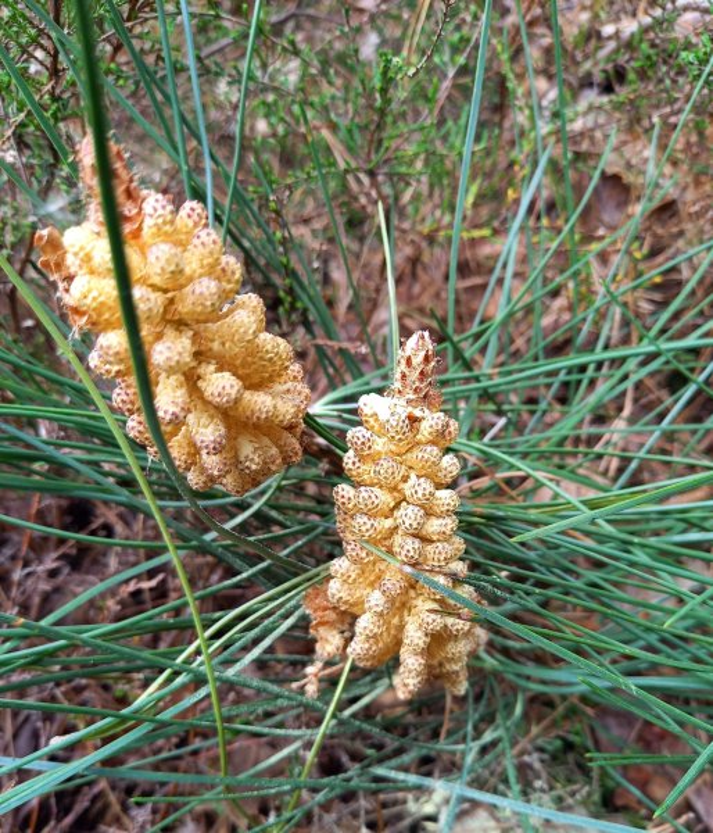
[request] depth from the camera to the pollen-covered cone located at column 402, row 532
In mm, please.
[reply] 213 mm
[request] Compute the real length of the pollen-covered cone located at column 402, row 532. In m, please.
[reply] 0.065 m
